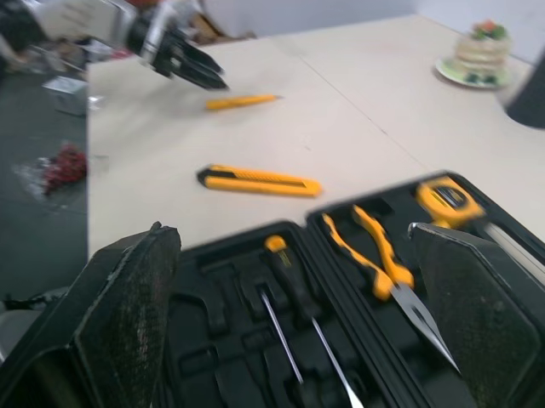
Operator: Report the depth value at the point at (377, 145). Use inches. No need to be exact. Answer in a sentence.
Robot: The distance between the lens and the point at (377, 145) is 18 inches.
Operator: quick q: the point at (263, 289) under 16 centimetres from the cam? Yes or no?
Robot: no
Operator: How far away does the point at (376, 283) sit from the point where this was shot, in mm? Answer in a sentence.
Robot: The range from the camera to the point at (376, 283) is 267 millimetres.
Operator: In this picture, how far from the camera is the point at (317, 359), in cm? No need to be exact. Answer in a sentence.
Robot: The z-distance from the camera to the point at (317, 359) is 24 centimetres.
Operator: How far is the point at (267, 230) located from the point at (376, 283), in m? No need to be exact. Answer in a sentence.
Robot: The actual distance between the point at (267, 230) and the point at (376, 283) is close to 0.11 metres.
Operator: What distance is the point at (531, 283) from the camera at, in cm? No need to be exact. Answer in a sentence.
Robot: The point at (531, 283) appears at a camera distance of 6 centimetres.
